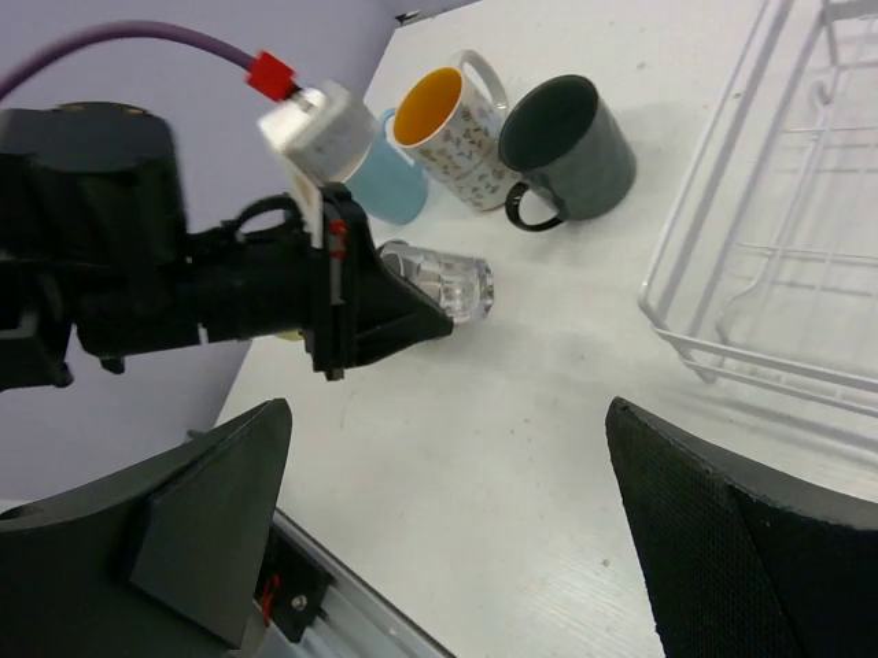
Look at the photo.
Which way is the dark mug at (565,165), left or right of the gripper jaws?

right

